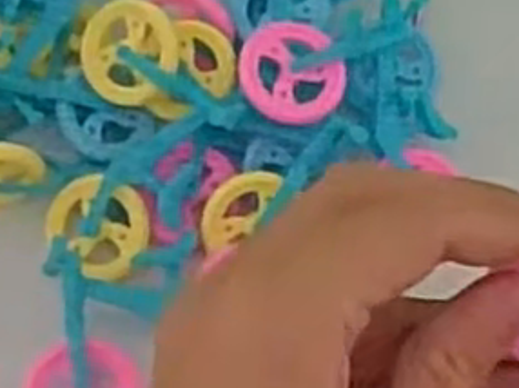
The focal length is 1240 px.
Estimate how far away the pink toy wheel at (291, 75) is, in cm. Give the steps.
Edge pixels: (237, 75), (347, 75)
Actual size ≈ 3.1 cm
Size in pixels = 347 - 237 = 110 px
Distance from the camera = focal length * actual size / size in pixels = 1240 * 3.1 / 110 = 34.9 cm
